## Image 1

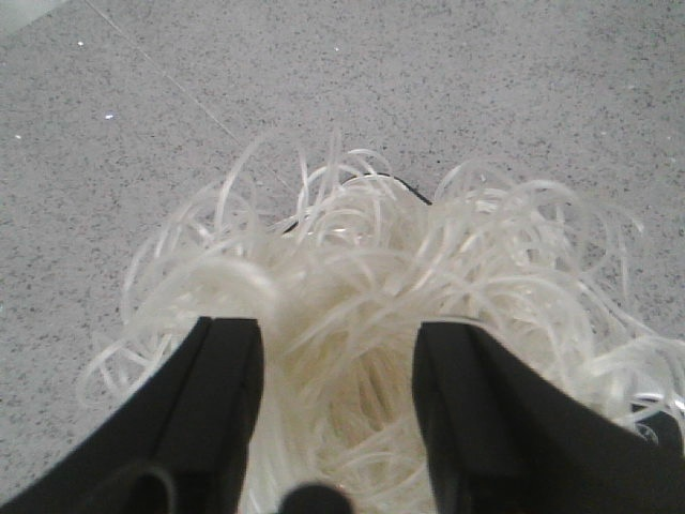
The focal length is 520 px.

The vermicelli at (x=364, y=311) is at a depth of 14.8 cm.
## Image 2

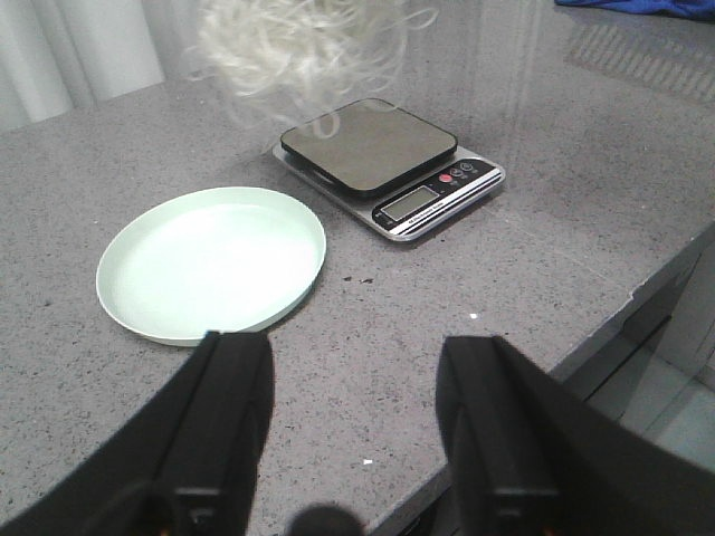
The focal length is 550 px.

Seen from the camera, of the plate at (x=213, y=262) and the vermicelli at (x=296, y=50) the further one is the plate.
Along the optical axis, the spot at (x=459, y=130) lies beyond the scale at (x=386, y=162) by 11.5 cm.
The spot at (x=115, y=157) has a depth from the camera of 61.3 cm.
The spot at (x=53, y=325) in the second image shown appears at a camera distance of 42.3 cm.
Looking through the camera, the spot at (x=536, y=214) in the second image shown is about 50.2 cm away.
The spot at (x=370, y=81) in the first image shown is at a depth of 32.8 cm.
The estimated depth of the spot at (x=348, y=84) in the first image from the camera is 32.9 cm.
